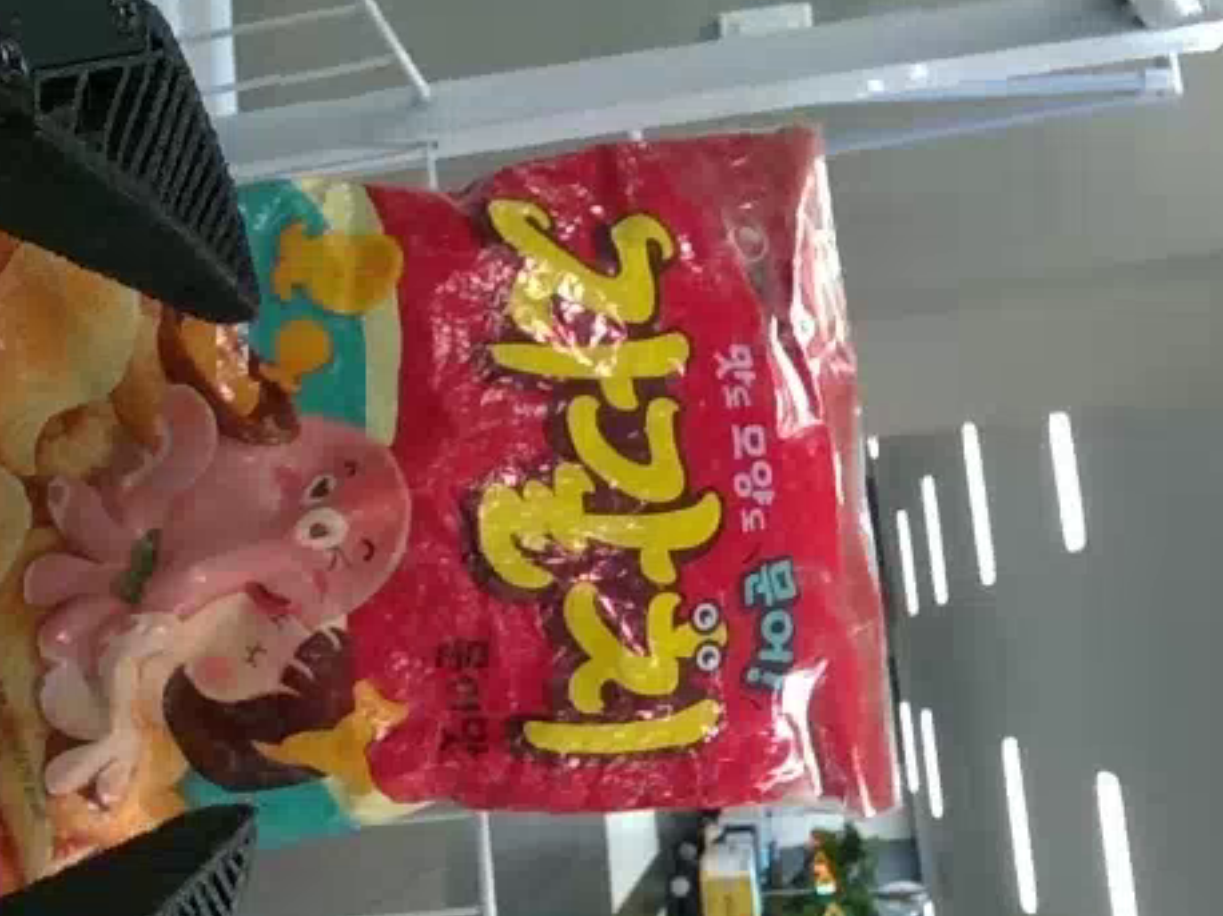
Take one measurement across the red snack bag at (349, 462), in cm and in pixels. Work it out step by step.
True span ≈ 13.8 cm
Edge pixels: (317, 182), (391, 816)
Apparent span = √((391 − 317)² + (816 − 182)²) = 638 px
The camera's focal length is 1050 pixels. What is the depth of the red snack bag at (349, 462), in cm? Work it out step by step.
Depth = focal length × true span / apparent span = 1050 × 13.8 / 638 = 22.7 cm
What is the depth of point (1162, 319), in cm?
148.1
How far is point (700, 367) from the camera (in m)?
0.231
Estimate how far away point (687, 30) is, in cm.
136.6
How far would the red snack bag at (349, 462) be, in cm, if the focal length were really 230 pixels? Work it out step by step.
Depth = focal length × true span / apparent span = 230 × 13.8 / 638 = 5.0 cm
